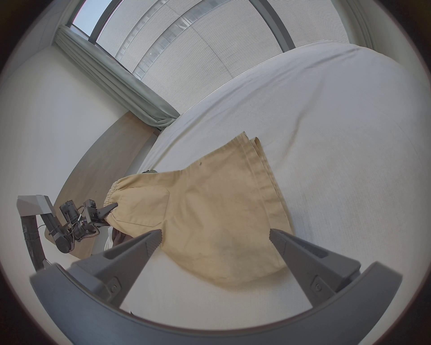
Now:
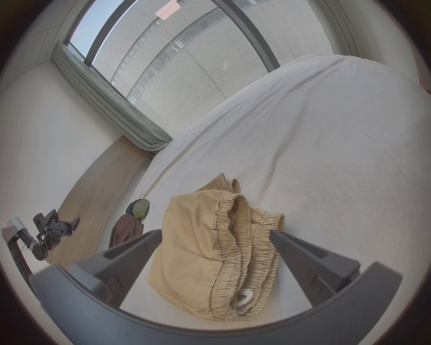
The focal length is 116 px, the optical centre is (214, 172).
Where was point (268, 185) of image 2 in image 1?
[292, 142]
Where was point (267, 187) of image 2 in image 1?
[291, 144]
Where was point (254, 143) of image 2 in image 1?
[274, 108]
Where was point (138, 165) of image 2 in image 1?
[144, 140]
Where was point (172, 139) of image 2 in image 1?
[179, 114]
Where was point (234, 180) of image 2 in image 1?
[256, 138]
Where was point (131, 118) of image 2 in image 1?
[138, 93]
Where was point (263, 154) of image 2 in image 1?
[285, 117]
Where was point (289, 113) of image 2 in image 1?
[307, 85]
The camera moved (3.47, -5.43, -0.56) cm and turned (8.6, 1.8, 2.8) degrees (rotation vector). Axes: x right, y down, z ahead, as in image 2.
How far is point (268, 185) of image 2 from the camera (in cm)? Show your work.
Same point in image 1: (292, 142)
Lens distortion: too large to triangulate
Depth ≈ 19.2 cm
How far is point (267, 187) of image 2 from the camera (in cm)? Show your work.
Same point in image 1: (291, 144)
Lens distortion: too large to triangulate
Depth ≈ 19.0 cm
